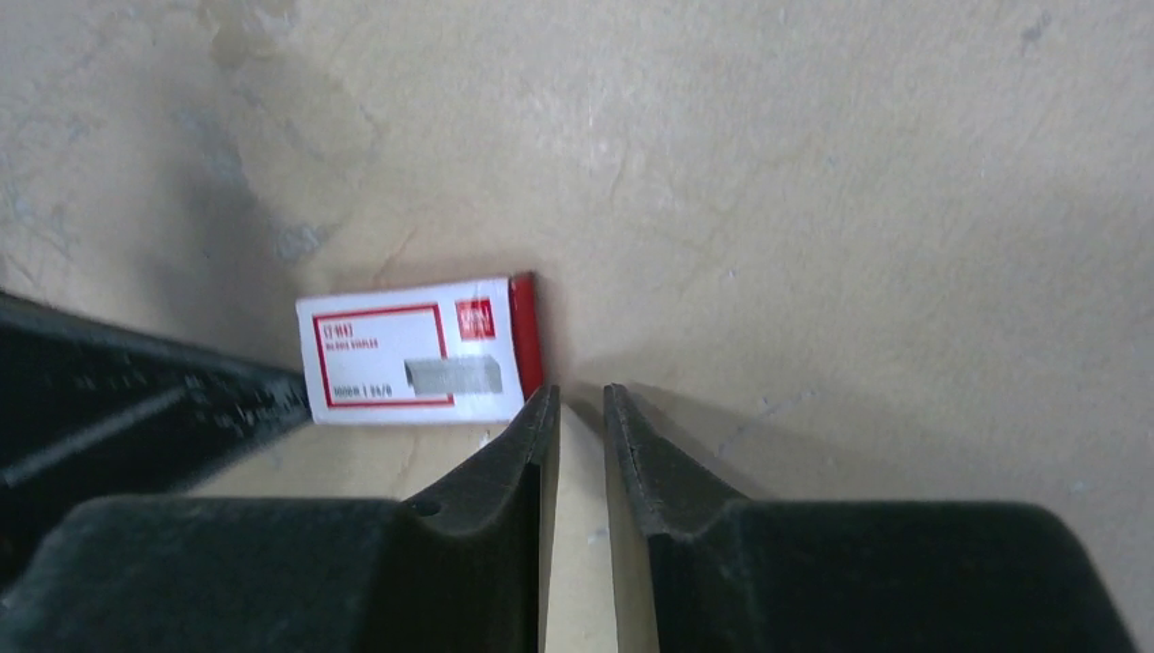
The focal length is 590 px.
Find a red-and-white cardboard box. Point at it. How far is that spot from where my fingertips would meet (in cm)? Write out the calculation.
Where the fingertips would meet: at (581, 396), depth ≈ 15.0 cm
Red-and-white cardboard box: at (422, 354), depth ≈ 15.4 cm
Forward = object depth - fingertip depth = 15.4 - 15.0 = 0.4 cm
Right of the fingertips ≈ -4.1 cm
Down from the fingertips ≈ -1.1 cm
Total distance = √(forward² + right² + down²) = √(0.4² + (-4.1)² + (-1.1)²) = 4.3 cm
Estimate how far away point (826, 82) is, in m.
0.12
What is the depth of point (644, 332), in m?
0.15
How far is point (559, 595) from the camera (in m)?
0.17
